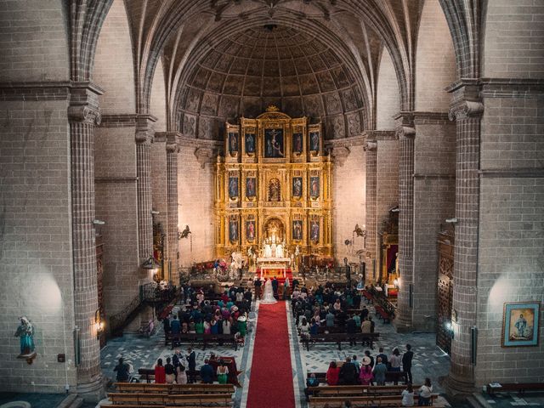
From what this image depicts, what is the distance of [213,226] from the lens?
37562 mm

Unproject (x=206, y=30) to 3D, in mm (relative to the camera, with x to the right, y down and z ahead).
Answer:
(-4052, -10691, 30000)

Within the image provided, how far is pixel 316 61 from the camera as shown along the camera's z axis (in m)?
35.4

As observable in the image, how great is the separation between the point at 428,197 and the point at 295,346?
28.7ft

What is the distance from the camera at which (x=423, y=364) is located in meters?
18.3

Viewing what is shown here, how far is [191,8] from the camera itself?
25.0 metres

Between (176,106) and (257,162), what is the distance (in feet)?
28.7

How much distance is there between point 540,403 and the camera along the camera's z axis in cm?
1449

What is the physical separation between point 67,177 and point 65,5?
517 centimetres

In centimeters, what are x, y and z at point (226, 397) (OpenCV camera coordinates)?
(-130, 553, 1394)

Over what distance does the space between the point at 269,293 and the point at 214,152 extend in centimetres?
1366

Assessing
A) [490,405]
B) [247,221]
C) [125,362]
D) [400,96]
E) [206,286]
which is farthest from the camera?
[247,221]

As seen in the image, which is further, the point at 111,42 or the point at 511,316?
the point at 111,42

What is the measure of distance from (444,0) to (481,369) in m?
11.7

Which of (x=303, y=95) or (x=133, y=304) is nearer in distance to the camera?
(x=133, y=304)

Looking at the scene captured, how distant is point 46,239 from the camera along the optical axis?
15031mm

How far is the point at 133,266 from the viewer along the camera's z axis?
22.5m

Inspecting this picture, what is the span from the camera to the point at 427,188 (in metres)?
21.7

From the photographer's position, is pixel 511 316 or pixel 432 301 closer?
pixel 511 316

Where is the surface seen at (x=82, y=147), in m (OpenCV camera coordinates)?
(-5.88, -1.75, 15.11)

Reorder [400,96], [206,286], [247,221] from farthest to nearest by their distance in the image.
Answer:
[247,221]
[206,286]
[400,96]

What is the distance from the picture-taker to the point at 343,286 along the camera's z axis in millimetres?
30750

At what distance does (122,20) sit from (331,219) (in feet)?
71.5
